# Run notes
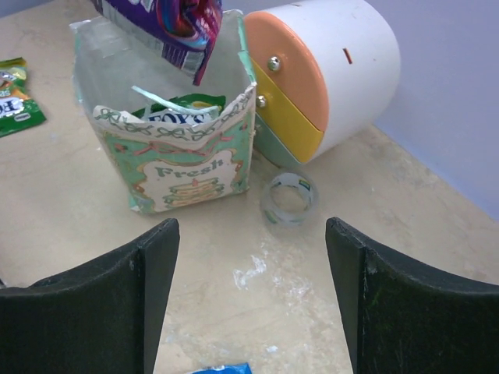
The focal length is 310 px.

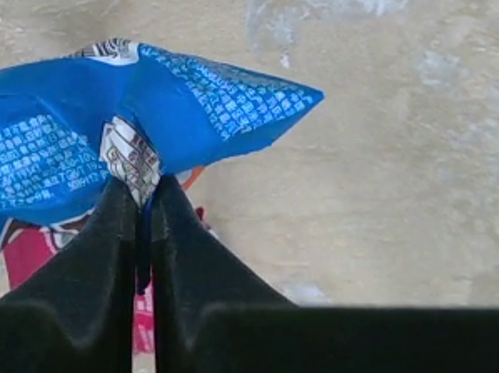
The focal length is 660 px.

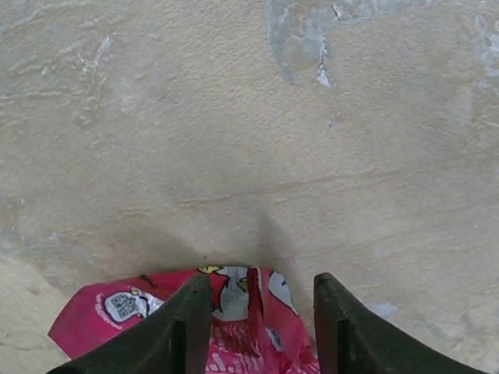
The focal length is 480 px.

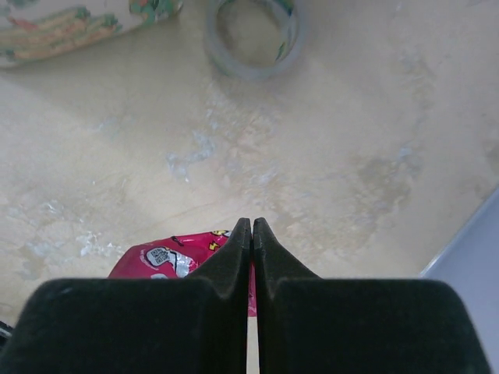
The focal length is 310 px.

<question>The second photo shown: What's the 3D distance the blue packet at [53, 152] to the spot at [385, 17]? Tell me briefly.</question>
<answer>They're about 14.0 cm apart.</answer>
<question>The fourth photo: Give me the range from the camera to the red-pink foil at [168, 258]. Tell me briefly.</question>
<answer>Around 14.4 cm.</answer>
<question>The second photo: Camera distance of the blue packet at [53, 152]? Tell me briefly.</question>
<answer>Maybe 13.7 cm.</answer>
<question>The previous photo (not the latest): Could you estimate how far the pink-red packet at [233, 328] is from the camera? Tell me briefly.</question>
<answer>Approximately 15.7 cm.</answer>
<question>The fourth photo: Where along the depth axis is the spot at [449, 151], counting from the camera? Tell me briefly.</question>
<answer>40.7 cm or so.</answer>
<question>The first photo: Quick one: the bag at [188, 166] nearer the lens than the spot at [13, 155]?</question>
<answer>Yes.</answer>
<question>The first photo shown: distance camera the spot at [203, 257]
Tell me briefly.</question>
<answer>Maybe 49.1 cm.</answer>
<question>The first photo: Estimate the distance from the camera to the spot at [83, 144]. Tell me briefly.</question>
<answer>54.7 cm or so.</answer>
